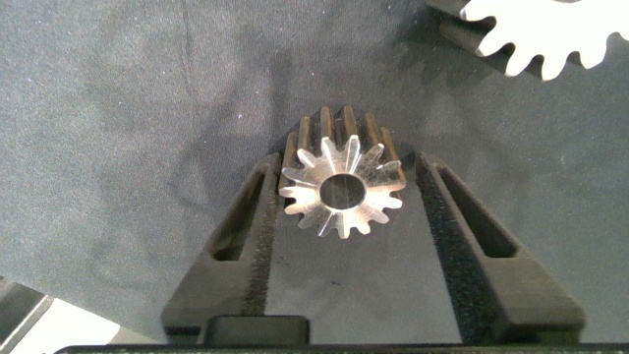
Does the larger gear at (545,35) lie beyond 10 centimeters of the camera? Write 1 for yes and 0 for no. 0
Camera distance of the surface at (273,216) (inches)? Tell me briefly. The z-distance from the camera to the surface at (273,216) is 3.8 inches.
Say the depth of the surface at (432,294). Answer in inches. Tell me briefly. Measured from the camera, the surface at (432,294) is 6.9 inches away.
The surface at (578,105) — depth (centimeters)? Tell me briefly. In this image, the depth of the surface at (578,105) is roughly 11.5 centimeters.
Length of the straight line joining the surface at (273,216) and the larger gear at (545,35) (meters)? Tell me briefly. The distance of the surface at (273,216) from the larger gear at (545,35) is about 0.083 meters.
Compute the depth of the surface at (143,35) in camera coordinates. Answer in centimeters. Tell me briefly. In camera coordinates, the surface at (143,35) has a depth of 10.1 centimeters.
